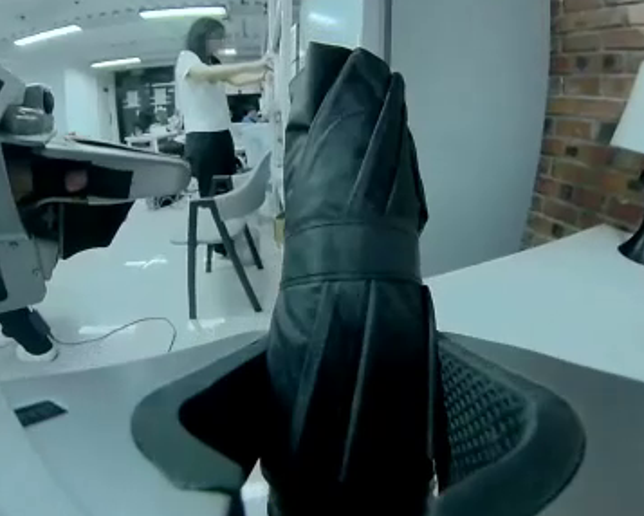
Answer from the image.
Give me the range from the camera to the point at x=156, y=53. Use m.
Approximately 3.357 m.
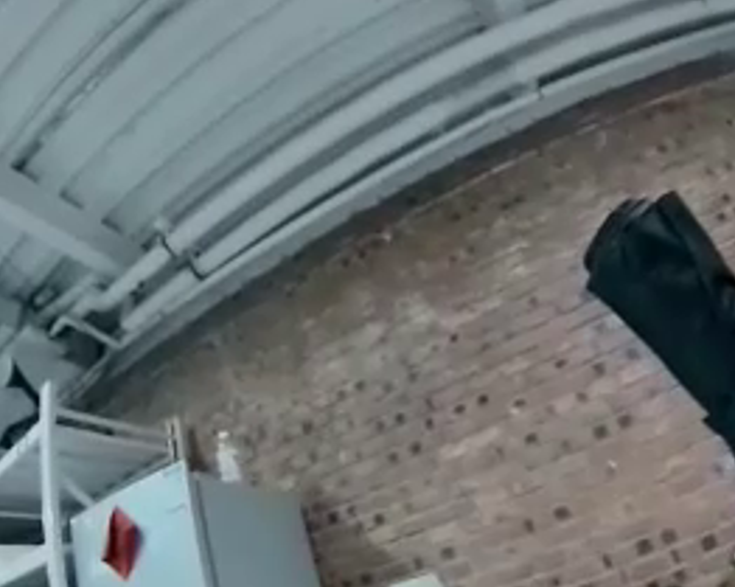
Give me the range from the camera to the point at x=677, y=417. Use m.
Approximately 1.038 m.
